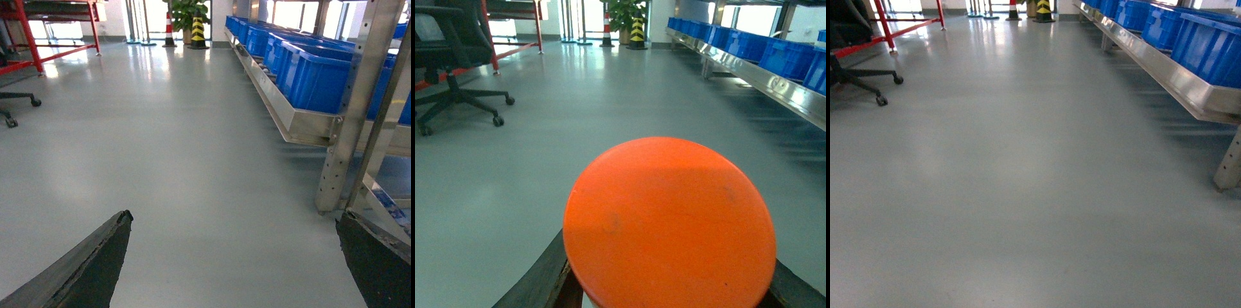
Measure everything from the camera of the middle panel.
The photo places the round orange disc near (672, 221) at a depth of 62 millimetres.
Taking depth into account, the round orange disc near (672, 221) and the spot at (659, 193) are 7 millimetres apart.
The photo places the spot at (720, 158) at a depth of 67 millimetres.
Looking through the camera, the spot at (731, 251) is about 61 millimetres away.
By my estimate, the spot at (659, 193) is 64 millimetres from the camera.
The spot at (786, 45) has a depth from the camera of 1240 millimetres.
